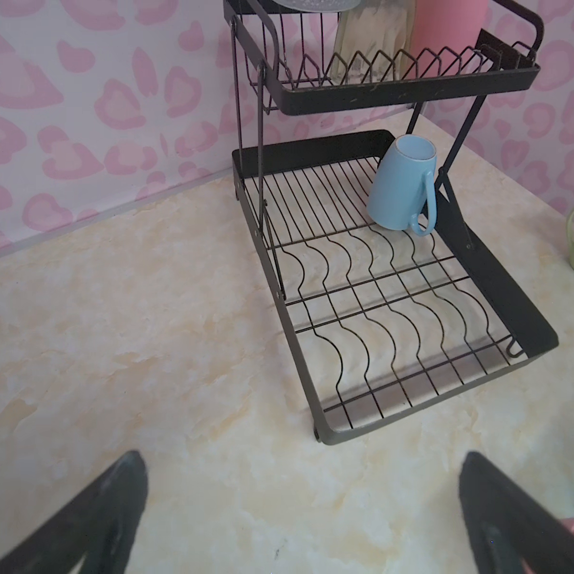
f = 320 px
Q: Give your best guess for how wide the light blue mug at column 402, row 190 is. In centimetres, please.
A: Roughly 8.2 cm.
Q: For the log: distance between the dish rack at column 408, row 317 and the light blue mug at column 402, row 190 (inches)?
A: Roughly 6.5 in.
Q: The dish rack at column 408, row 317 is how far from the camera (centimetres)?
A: Roughly 41.2 cm.
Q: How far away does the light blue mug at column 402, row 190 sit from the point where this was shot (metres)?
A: Roughly 0.441 m.
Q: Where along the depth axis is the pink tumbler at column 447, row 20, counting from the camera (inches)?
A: Roughly 12.4 in.
